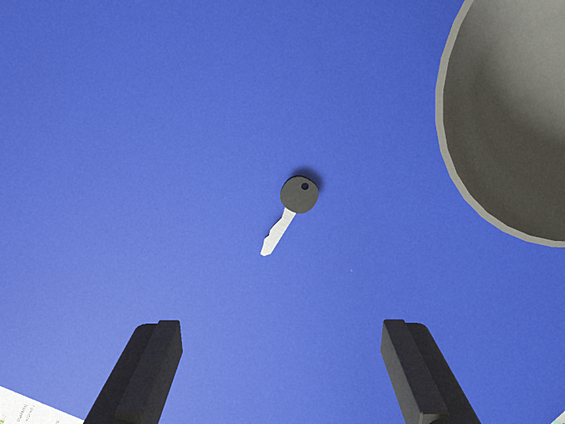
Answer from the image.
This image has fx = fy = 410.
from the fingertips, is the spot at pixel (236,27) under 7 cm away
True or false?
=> False
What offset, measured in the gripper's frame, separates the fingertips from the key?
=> 0.6 cm to the right / 0.7 cm up / 10.1 cm forward
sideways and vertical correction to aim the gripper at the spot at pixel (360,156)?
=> 4.1 cm to the right / 3.3 cm up
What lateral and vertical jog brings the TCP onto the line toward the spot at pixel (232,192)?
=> 2.6 cm to the left / 1.3 cm up
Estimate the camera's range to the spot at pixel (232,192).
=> 21.8 cm
